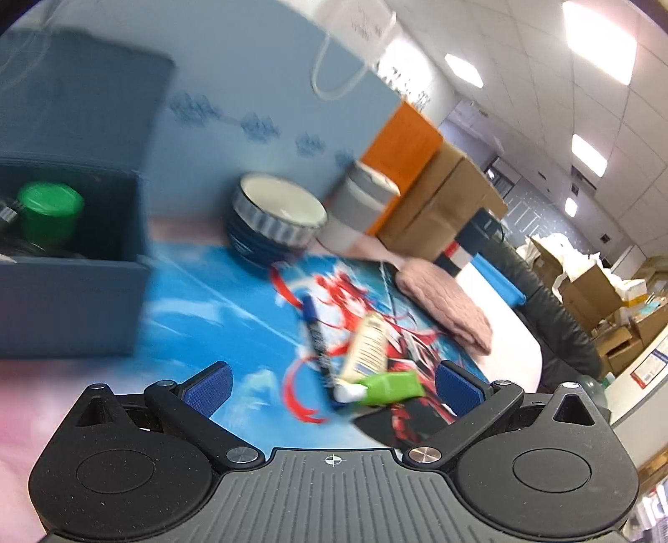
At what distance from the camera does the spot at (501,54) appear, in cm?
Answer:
About 235.9 cm.
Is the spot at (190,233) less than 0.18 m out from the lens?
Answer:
No.
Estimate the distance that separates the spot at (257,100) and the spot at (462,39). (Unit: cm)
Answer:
About 404.9 cm.
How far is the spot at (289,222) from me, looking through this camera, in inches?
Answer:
About 12.3 in.
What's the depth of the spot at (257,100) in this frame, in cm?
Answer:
About 27.4 cm.
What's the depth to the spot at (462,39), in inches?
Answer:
About 104.1 in.
